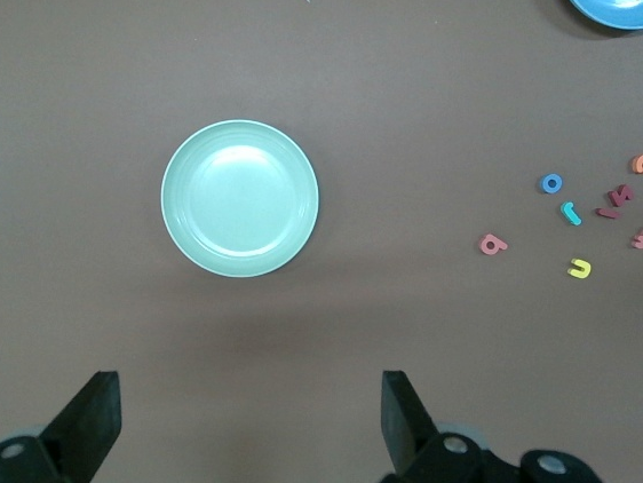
1. Up or down from the gripper's aim in the wrist cam: how far to the blue plate at 239,184?
The blue plate at 239,184 is 6.3 cm up.
2. How much farther forward along the tool axis is the blue plate at 239,184 than the fingertips?
It's 41.2 cm.
3. Left or right: which way must the jaws travel to line up with the blue plate at 239,184?
Left, as far as I can tell.
